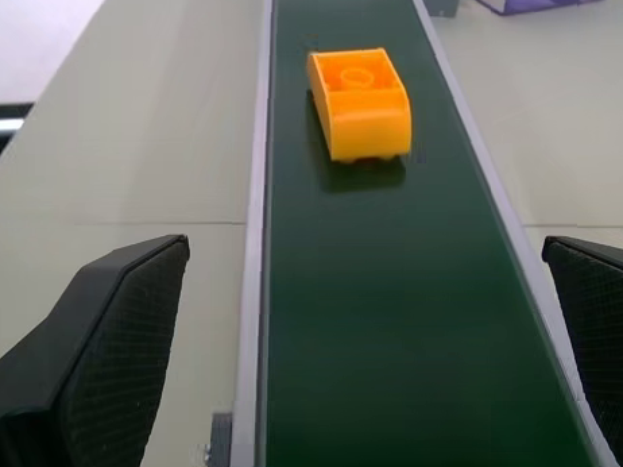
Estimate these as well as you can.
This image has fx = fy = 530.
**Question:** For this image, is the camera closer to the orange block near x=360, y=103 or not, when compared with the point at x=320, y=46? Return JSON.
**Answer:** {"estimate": true}

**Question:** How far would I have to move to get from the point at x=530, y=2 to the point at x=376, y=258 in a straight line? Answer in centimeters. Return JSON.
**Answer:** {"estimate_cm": 39.9}

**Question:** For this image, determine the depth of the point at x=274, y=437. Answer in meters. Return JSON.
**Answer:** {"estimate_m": 0.123}

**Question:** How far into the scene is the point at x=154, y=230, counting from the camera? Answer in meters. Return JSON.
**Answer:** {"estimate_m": 0.282}

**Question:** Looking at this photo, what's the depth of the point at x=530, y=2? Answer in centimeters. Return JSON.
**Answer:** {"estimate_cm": 45.4}

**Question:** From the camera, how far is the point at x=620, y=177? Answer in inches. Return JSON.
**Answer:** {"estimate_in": 12.4}

